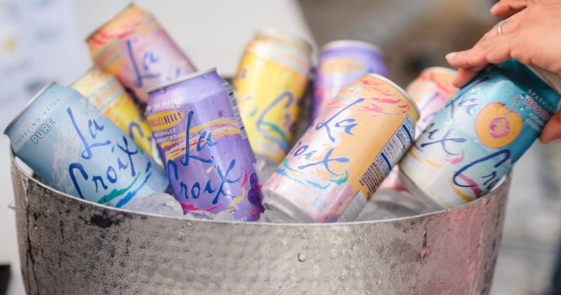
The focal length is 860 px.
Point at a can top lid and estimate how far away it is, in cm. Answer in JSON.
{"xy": [182, 79], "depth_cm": 61.2}
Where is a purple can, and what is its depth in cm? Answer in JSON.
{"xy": [205, 146], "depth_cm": 61.0}
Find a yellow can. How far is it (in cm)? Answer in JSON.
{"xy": [344, 154], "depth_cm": 59.9}
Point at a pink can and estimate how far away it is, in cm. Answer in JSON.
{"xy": [427, 103], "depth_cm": 73.8}
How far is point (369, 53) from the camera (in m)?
0.768
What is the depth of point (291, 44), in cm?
74.8
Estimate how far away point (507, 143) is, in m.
0.619
